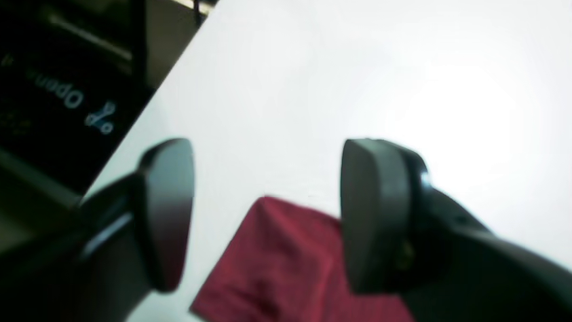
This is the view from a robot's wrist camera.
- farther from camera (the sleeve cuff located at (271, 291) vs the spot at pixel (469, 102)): spot at pixel (469, 102)
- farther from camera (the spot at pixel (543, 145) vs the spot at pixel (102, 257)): spot at pixel (543, 145)
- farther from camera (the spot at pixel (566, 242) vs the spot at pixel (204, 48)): spot at pixel (204, 48)
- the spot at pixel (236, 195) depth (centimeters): 26.2
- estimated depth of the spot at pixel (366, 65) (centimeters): 29.2
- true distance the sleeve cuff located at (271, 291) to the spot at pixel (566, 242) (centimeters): 18.9
